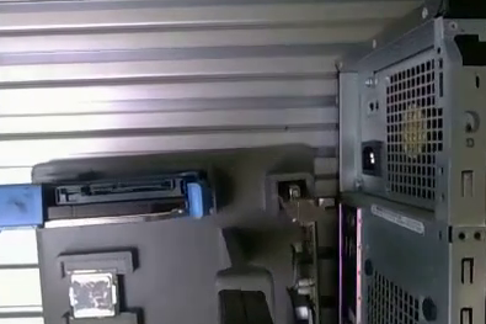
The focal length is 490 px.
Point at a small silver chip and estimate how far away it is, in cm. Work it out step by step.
Position in the image: (92, 290)
Endpoints: (69, 295), (117, 295)
Size in pixels = 117 − 69 = 48 px
Real size ≈ 3.6 cm
Depth = focal length × real size ÷ size in pixels = 490 × 3.6 ÷ 48 = 36.8 cm
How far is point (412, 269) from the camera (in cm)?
24.8
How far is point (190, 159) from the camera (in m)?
0.376
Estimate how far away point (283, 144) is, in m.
0.374
